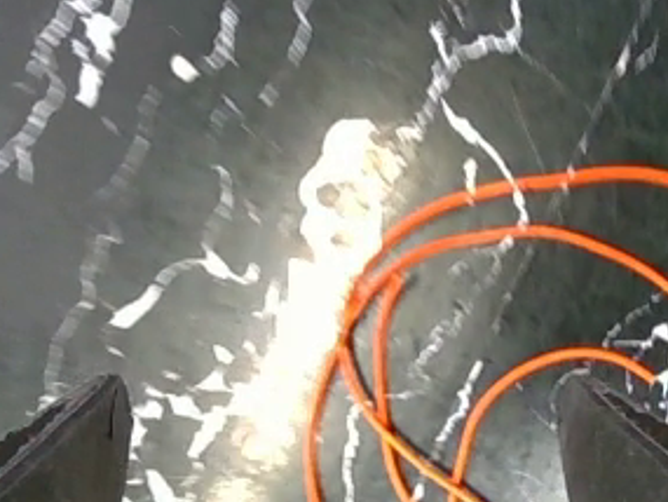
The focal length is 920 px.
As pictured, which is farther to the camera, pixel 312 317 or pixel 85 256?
pixel 85 256

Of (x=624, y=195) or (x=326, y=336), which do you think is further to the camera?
(x=326, y=336)

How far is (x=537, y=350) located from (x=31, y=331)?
15.8 centimetres

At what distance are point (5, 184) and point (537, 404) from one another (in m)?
0.177

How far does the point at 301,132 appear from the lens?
0.255 m

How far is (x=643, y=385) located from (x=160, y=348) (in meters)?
0.137

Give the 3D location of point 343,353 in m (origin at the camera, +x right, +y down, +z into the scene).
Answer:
(0.003, 0.028, 0.252)

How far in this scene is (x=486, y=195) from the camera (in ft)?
0.775

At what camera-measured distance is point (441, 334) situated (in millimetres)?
242

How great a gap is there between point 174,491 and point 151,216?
0.269 ft

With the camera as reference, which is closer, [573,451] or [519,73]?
[573,451]

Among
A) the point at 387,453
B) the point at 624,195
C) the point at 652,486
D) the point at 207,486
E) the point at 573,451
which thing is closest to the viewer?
the point at 652,486

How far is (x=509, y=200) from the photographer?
0.769ft

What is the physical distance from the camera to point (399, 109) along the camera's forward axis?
0.802 feet

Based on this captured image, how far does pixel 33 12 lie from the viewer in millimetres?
286

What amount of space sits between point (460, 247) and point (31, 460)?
0.151m

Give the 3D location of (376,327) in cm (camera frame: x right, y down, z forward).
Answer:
(1.1, 2.1, 24.7)

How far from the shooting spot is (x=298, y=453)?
0.846ft

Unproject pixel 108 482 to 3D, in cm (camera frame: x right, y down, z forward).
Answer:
(-3.4, 3.4, 13.6)

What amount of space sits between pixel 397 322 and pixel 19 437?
142 millimetres

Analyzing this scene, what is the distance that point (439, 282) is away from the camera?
24.2 centimetres

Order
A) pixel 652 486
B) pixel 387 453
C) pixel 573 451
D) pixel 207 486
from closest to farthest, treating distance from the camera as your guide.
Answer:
pixel 652 486
pixel 573 451
pixel 387 453
pixel 207 486

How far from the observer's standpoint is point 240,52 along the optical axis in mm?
261
